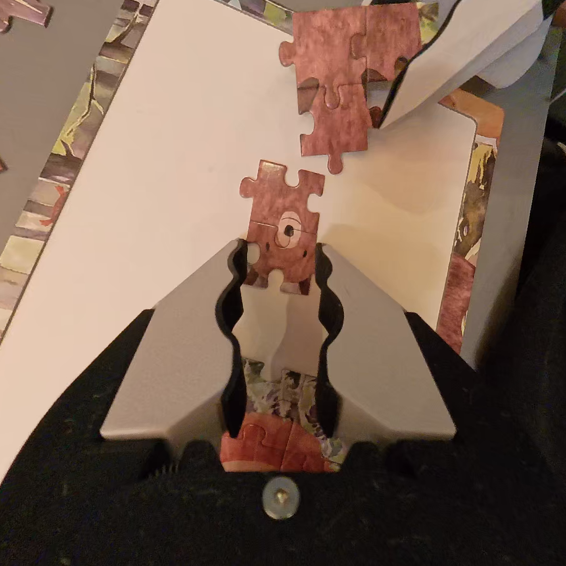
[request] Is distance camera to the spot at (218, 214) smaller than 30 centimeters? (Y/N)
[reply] Y
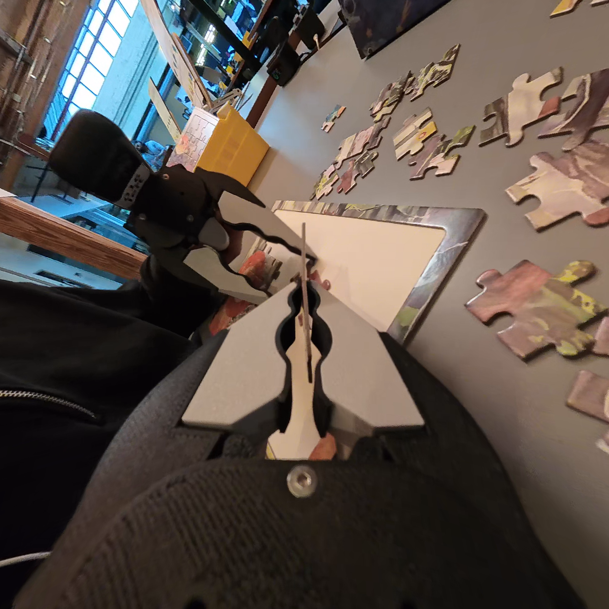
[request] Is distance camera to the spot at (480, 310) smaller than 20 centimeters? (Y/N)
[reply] Y
